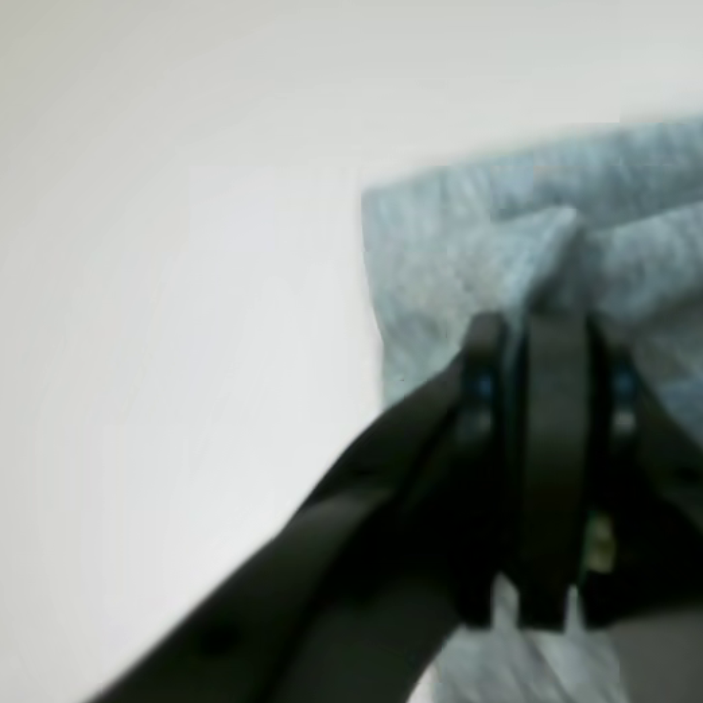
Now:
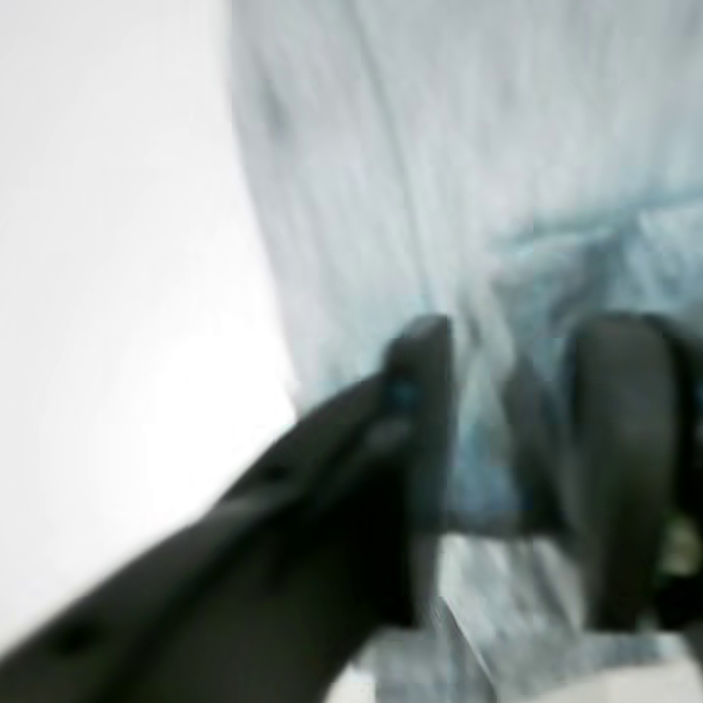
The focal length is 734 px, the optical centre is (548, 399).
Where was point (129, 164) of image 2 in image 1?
[305, 412]
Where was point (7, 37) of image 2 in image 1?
[211, 308]
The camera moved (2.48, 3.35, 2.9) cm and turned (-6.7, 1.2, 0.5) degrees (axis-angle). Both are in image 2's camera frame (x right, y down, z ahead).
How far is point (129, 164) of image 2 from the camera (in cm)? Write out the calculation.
In image 1: (305, 412)
Lens distortion: small
Corrected for the turn = (305, 412) rotated by (6.7, -1.2, -0.5) degrees = (286, 328)
Shift in y = 328 - 164 = 164 px
Pixels from centre = 328 - 399 = -71 px
Depth = (focal length × move down - pixels from centre × move ahead) / shift = (734 × 3.35 - (-71) × 2.9) / 164 = (2458.9 - (-205.9)) / 164 = 2664.8 / 164 = 16.2 cm
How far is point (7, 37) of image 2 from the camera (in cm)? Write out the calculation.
In image 1: (211, 308)
Lens distortion: too large to triangulate
Depth ≈ 15.8 cm
